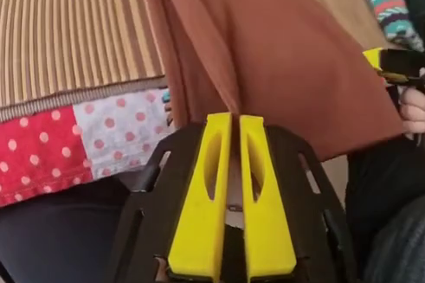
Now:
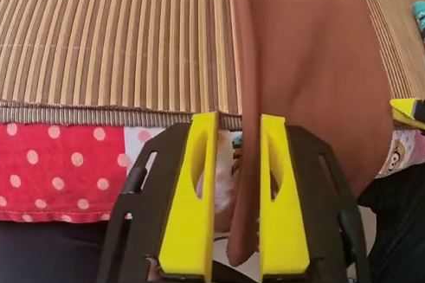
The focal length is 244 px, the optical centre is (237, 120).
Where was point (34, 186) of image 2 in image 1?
[18, 167]
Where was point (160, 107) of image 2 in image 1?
[96, 83]
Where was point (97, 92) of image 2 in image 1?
[48, 84]
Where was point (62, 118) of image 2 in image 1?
[27, 110]
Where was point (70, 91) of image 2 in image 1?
[29, 89]
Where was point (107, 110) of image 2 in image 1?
[57, 95]
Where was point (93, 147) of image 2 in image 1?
[53, 125]
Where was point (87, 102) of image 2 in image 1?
[42, 93]
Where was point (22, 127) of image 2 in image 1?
[1, 125]
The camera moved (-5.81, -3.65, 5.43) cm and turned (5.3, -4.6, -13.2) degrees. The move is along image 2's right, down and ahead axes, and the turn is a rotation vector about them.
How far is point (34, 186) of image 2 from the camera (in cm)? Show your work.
Match in image 1: (18, 167)
Lens distortion: too large to triangulate
Estimated depth ≈ 14.7 cm
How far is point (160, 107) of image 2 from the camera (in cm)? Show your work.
Match in image 1: (96, 83)
Lens distortion: too large to triangulate
Estimated depth ≈ 19.9 cm
